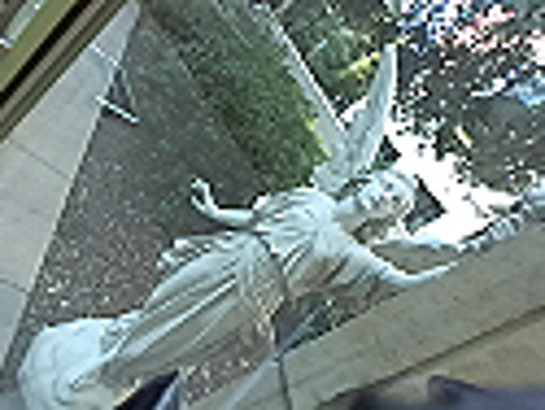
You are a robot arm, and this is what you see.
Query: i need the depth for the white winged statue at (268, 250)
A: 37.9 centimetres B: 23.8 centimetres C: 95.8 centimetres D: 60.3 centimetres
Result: C
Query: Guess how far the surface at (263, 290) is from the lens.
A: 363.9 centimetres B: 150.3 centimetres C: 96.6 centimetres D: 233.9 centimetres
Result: C
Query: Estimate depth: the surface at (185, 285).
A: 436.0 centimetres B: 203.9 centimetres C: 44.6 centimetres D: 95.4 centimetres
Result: D
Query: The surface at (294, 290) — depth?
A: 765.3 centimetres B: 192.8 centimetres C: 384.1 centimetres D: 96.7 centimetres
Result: D
